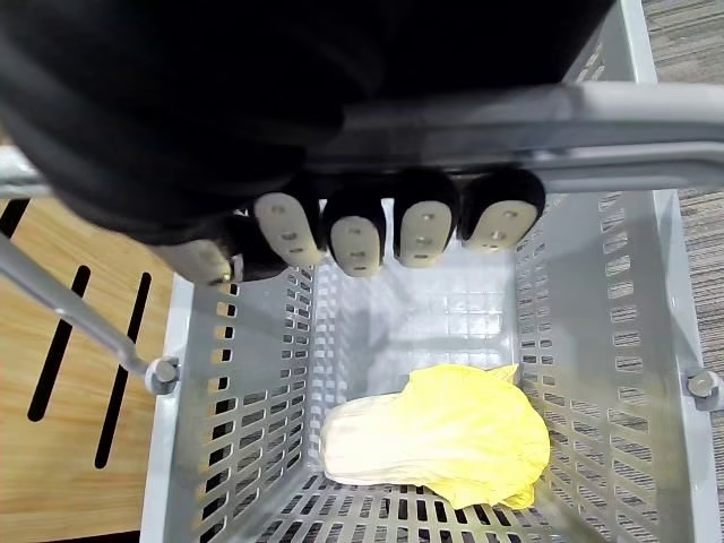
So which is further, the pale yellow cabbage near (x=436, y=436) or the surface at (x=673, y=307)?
The pale yellow cabbage near (x=436, y=436)
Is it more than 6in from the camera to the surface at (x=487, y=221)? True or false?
False
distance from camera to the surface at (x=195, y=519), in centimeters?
18.9cm
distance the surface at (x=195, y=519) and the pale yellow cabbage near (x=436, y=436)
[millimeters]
179mm
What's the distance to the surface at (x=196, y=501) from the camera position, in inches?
7.5in
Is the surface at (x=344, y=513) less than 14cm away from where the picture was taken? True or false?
False
